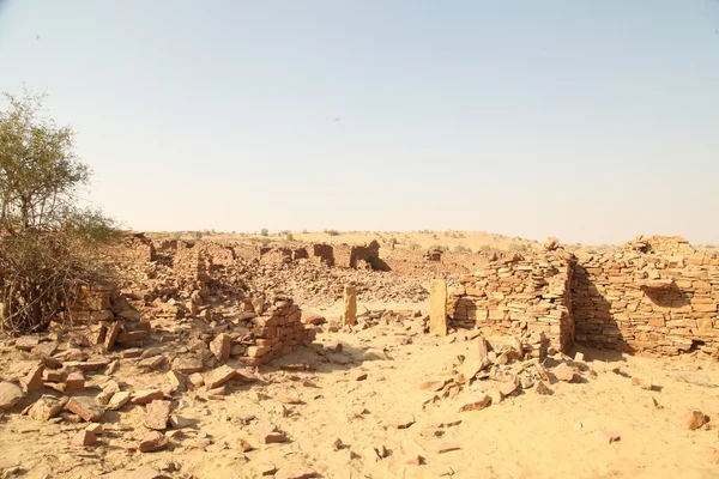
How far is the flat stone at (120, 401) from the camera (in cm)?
641.0
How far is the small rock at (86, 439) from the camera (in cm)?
533.6
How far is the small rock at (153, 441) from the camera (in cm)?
546.1
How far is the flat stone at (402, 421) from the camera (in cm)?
664.8
